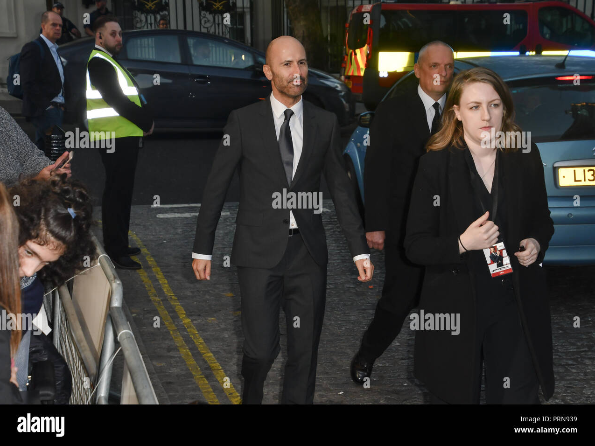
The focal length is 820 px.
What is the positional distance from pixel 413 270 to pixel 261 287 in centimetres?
109

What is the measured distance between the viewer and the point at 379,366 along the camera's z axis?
5.38 metres

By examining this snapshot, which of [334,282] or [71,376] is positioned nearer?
[71,376]

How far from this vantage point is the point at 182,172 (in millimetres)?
11921

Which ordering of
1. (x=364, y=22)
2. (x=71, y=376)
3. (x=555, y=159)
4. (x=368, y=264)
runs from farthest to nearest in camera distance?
(x=364, y=22) > (x=555, y=159) > (x=368, y=264) > (x=71, y=376)

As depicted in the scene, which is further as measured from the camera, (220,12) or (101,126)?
(220,12)

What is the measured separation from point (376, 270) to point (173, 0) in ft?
55.9

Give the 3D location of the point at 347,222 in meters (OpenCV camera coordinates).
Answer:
(0.27, 0.00, 4.33)

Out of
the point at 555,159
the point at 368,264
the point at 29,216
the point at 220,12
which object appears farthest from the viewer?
the point at 220,12

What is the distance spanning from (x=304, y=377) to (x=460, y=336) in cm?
108

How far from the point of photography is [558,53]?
6934mm

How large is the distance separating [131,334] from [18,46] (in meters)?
19.6

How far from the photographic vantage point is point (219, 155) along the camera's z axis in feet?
13.8

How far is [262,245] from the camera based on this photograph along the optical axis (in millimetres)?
4133

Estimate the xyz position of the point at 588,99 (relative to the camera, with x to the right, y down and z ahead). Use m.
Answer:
(2.15, -0.91, 6.07)

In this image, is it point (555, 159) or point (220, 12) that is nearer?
point (555, 159)

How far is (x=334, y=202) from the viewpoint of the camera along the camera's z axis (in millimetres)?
4465

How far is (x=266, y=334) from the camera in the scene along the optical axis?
13.6 feet

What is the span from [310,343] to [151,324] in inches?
92.5

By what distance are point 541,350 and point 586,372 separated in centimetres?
203

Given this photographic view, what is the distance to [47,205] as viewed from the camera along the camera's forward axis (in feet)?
10.0

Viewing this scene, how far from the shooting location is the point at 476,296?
334cm

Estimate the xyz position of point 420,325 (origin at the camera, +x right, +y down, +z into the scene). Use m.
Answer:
(0.54, 0.45, 3.60)
